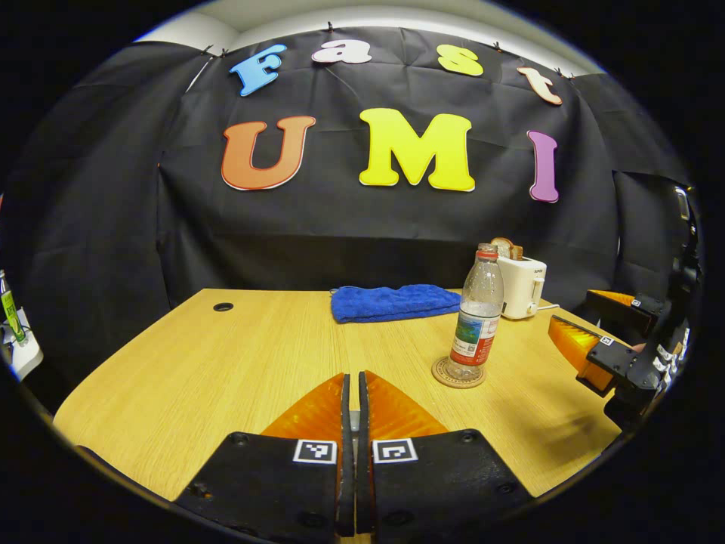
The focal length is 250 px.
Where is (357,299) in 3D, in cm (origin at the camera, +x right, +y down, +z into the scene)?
(-1.1, 7.4, 56.9)

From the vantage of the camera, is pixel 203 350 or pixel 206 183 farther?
pixel 206 183

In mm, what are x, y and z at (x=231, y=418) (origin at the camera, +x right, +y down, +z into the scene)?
(-153, 197, 203)

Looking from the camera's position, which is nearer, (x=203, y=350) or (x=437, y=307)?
(x=203, y=350)

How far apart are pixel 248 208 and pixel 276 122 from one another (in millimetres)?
332

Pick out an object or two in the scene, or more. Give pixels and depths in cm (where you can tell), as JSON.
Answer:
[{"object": "wooden table", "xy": [237, 354], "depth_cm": 34.2}, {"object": "clear water bottle", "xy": [476, 316]}, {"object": "green bottle", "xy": [11, 313]}, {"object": "blue towel", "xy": [393, 301], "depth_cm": 56.6}, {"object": "round coaster", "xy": [457, 382], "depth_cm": 30.0}, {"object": "white toaster", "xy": [520, 282], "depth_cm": 47.3}]

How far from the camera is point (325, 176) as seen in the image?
61.9cm

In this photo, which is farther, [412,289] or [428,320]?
[412,289]

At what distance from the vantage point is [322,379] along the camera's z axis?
0.312m

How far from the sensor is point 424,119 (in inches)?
22.50

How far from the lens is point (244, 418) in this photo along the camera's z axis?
0.687 ft

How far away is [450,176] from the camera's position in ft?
2.005

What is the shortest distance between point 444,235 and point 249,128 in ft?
2.355

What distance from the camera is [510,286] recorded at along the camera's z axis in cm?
49.2

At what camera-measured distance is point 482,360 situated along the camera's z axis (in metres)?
0.300

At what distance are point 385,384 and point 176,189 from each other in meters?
0.843

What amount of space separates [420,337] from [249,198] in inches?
23.84

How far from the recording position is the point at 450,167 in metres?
0.604
